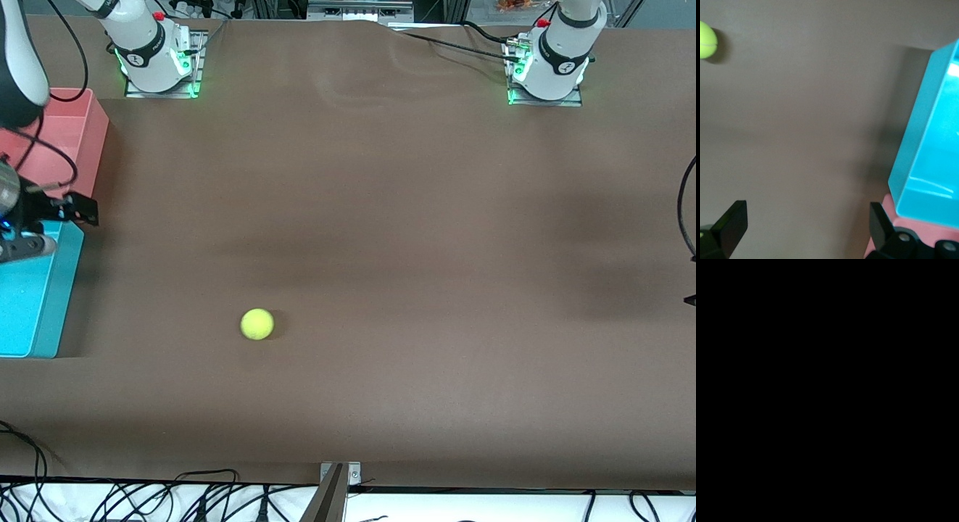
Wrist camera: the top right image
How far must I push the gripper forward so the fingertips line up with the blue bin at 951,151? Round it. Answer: Depth-wise, along the approach, the blue bin at 951,151 lies in front of the fingers by 29 centimeters.
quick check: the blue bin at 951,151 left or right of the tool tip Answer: From the hand's current position, the blue bin at 951,151 is to the right.
